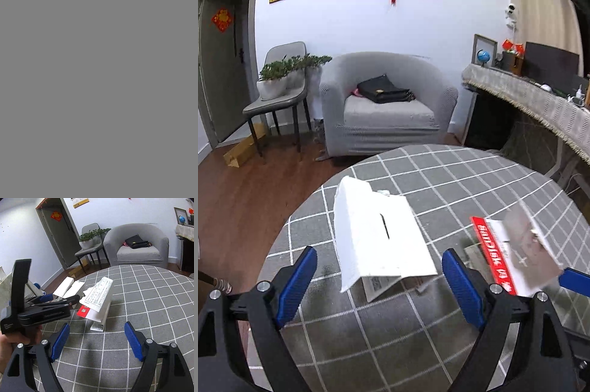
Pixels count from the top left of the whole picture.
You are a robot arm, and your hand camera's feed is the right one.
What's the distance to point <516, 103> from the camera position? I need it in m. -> 0.809
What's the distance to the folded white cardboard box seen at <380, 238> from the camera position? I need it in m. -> 0.102
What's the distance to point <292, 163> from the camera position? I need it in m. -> 1.087
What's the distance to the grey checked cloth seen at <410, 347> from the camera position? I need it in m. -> 0.095
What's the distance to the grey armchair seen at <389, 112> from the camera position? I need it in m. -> 0.867
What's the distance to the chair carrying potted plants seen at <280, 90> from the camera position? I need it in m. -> 0.887
